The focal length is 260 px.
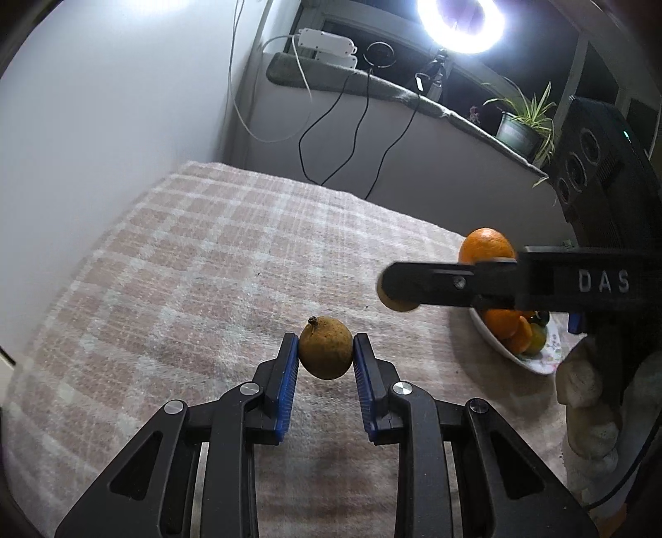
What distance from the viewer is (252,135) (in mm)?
525

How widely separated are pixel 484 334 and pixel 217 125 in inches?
21.49

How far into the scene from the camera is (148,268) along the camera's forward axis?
16.4 cm

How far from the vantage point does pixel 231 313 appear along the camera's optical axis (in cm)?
16.2

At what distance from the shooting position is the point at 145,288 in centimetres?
15.0

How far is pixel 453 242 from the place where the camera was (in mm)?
349

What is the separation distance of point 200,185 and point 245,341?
211 mm

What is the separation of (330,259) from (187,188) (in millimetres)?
187

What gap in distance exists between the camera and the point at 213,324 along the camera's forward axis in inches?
5.96

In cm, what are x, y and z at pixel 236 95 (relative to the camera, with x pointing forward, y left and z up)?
(43.0, 19.6, 39.4)

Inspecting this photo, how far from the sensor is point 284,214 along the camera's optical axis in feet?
0.867

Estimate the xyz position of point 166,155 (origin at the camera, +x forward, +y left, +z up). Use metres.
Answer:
(0.273, 0.221, 0.166)

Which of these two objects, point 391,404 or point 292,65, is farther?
point 292,65

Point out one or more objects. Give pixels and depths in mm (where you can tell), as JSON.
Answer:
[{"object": "potted plant", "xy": [523, 120]}, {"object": "brownish-yellow fruit", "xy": [326, 347], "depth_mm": 107}, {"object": "white power strip", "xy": [326, 42]}, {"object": "pink-and-cream checked cloth", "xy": [198, 269], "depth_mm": 180}, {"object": "ring light", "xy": [461, 18]}, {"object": "plain white wall", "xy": [103, 123]}]

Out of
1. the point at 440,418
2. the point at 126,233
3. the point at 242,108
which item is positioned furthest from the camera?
the point at 242,108

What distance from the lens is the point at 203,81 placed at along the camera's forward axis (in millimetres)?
279

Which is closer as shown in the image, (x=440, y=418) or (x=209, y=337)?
(x=440, y=418)

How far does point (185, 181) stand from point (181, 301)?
183 millimetres
